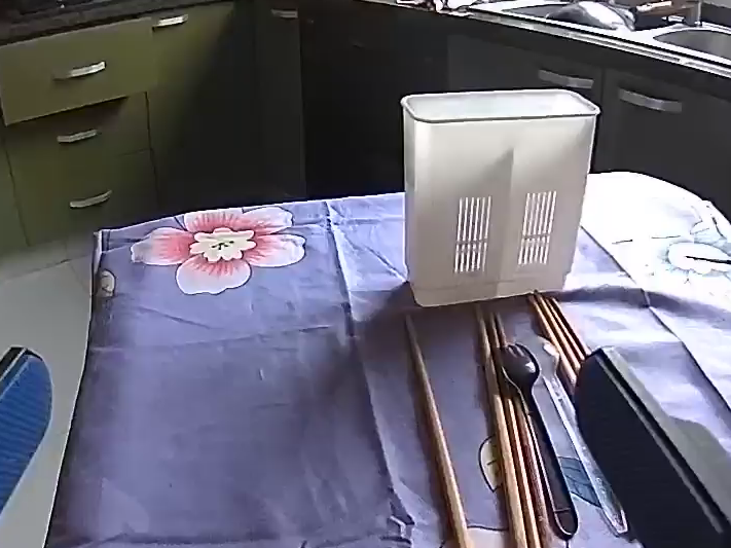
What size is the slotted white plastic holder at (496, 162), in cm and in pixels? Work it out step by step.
Real size ≈ 16.6 cm
Opposite edges: (499, 91), (505, 296)
Apparent size = √((505 - 499)² + (296 - 91)²) = 205 px
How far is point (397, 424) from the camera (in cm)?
38.2
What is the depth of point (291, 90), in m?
2.01
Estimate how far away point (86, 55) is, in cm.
171.2
